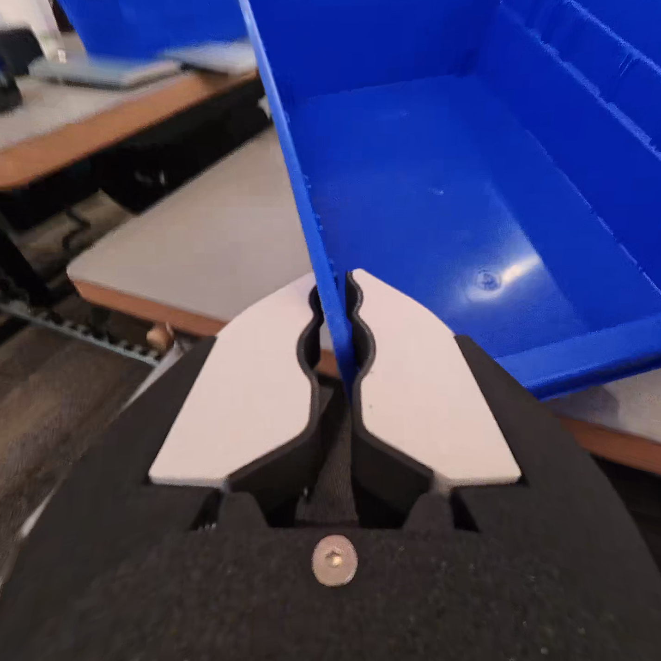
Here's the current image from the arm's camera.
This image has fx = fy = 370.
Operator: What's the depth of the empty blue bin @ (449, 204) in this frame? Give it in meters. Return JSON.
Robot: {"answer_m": 0.240}
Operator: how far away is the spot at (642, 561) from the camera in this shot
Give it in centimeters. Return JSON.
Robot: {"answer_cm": 5.4}
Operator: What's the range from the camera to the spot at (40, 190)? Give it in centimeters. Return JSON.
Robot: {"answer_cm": 49.2}
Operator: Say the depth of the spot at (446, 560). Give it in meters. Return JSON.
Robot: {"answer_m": 0.051}
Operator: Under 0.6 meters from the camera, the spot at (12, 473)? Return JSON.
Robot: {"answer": false}
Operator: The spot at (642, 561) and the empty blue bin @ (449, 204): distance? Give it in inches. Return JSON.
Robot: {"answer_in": 8.8}
